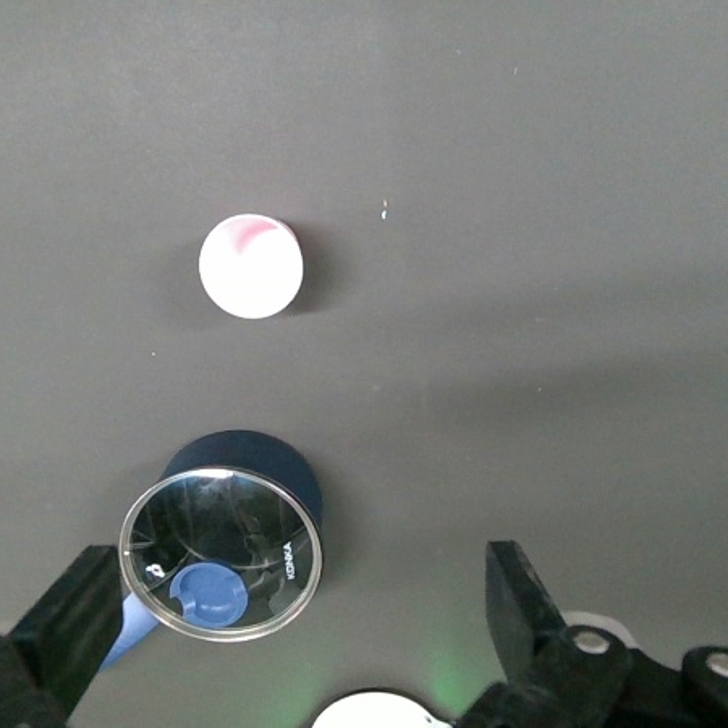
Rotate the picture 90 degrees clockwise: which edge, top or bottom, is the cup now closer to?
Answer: top
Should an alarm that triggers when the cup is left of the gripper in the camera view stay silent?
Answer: no
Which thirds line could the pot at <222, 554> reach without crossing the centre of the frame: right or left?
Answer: left
